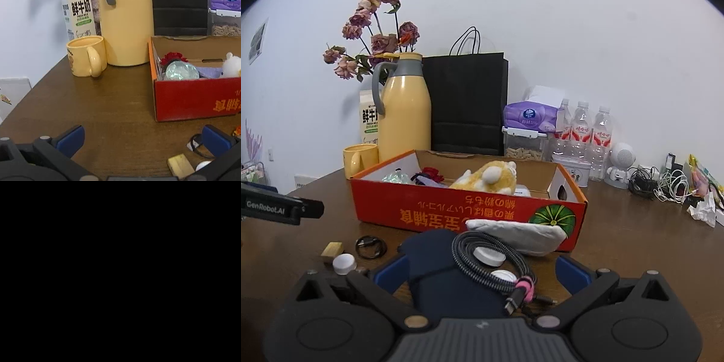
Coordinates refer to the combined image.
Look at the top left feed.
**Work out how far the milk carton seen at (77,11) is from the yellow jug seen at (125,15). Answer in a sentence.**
The distance of the milk carton seen at (77,11) from the yellow jug seen at (125,15) is about 0.174 metres.

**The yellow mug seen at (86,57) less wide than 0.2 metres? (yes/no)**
yes

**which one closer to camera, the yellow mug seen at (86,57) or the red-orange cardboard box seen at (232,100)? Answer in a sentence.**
Looking at the yellow mug seen at (86,57) and the red-orange cardboard box seen at (232,100), what sits nearer the lens is the red-orange cardboard box.

